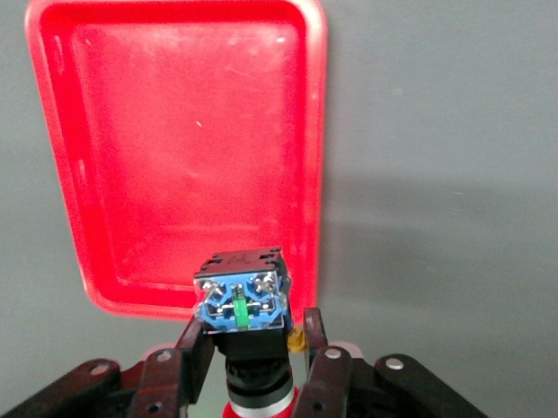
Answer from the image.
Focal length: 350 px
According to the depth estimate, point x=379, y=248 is 15 inches from the camera.
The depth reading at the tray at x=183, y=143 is 14 inches.
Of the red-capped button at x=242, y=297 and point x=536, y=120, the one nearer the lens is the red-capped button at x=242, y=297.
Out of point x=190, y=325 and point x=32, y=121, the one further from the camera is point x=32, y=121.
